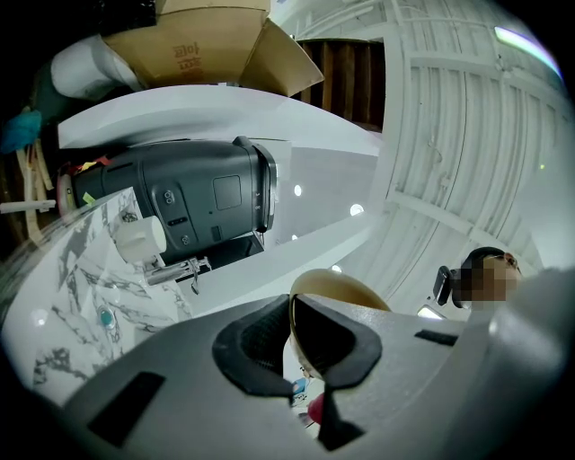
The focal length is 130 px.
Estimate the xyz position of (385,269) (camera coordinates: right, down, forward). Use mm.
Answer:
(1508, 643, 1803)

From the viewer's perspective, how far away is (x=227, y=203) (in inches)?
23.82

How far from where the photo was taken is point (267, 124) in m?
0.740

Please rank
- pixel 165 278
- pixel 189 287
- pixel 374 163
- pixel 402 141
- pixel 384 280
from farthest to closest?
pixel 374 163 → pixel 384 280 → pixel 402 141 → pixel 189 287 → pixel 165 278

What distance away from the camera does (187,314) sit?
357 millimetres

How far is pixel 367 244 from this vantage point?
1.997 m

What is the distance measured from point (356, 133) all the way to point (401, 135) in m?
0.671

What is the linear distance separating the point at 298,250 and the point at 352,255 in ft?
5.879

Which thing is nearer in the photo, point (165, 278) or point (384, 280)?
point (165, 278)

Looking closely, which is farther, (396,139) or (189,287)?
(396,139)

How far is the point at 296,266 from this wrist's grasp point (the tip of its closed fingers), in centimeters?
66.7

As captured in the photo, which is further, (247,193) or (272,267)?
(272,267)

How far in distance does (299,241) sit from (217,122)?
914mm

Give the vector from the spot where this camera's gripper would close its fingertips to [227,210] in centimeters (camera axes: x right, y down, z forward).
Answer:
(-30.5, -13.7, 51.6)

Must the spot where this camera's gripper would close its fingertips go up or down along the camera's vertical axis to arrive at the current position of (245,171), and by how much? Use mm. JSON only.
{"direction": "up", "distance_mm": 314}

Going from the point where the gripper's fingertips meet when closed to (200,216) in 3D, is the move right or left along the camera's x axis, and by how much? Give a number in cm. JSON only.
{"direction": "left", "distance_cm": 40.5}

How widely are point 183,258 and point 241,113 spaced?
78.2cm

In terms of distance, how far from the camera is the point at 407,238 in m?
1.463

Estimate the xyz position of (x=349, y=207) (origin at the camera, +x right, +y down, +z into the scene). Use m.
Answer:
(1.626, -0.537, 3.472)

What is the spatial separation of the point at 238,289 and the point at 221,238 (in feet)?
0.953

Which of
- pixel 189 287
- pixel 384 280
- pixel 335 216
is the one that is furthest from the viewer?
pixel 335 216

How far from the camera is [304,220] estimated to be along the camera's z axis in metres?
4.971

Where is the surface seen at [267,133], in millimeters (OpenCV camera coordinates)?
(-199, -875, 1101)

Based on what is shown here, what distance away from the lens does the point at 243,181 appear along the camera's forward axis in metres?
0.597

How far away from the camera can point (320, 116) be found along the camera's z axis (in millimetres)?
652

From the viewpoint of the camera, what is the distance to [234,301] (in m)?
0.555

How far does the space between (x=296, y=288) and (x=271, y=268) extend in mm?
645
